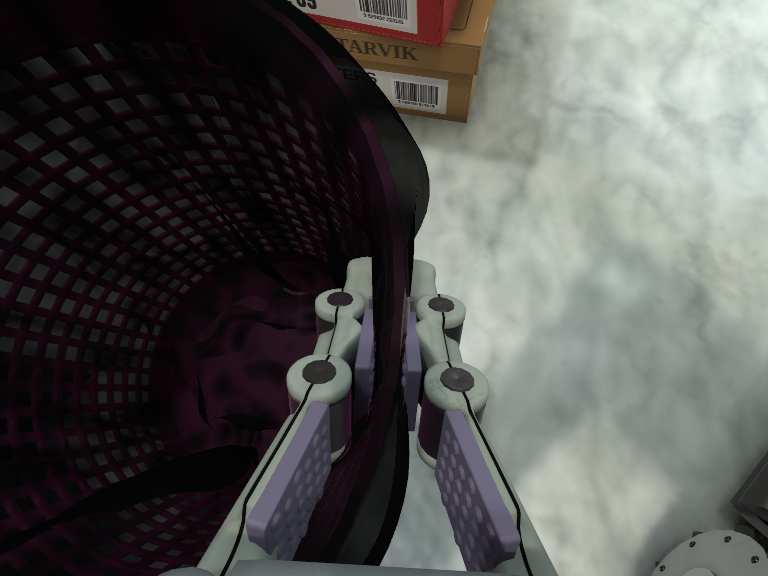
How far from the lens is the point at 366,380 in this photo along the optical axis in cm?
10.0

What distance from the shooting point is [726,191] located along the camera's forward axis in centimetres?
44.6

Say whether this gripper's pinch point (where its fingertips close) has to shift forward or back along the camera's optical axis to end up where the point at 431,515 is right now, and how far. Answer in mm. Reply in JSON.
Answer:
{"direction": "forward", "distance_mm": 239}

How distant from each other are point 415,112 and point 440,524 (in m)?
0.457

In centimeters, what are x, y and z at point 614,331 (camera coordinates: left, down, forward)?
(-23.3, 4.4, 41.3)

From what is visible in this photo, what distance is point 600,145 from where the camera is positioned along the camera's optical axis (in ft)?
1.568

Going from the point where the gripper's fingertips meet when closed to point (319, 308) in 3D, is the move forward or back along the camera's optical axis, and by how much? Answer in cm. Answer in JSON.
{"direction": "back", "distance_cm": 2.2}

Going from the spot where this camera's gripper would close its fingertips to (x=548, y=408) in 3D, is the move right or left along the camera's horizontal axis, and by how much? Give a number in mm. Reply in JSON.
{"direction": "right", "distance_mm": 158}

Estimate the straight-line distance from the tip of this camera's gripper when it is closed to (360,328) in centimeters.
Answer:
3.0

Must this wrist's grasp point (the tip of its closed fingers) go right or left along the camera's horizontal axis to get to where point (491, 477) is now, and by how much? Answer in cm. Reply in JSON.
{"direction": "right", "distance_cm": 1.7}

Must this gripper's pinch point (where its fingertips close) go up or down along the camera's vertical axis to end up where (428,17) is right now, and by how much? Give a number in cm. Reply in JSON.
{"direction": "up", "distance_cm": 25.4}

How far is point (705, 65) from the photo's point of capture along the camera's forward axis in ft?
1.632

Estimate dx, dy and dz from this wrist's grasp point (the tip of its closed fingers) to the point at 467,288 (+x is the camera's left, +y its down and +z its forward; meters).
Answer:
(-0.088, -0.007, 0.301)

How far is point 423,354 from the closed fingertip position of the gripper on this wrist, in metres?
0.034

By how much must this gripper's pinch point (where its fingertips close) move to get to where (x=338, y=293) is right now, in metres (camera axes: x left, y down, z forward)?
(0.016, -0.006, -0.016)

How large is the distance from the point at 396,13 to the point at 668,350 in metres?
0.416

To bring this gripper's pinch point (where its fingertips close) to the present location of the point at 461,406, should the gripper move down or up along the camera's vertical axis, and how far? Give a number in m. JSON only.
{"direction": "down", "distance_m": 0.018}

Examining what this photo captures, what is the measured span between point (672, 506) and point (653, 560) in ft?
0.159

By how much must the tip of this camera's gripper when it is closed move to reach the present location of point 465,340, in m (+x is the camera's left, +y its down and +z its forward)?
(-0.083, 0.047, 0.284)

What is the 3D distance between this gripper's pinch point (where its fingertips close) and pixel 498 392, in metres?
0.304
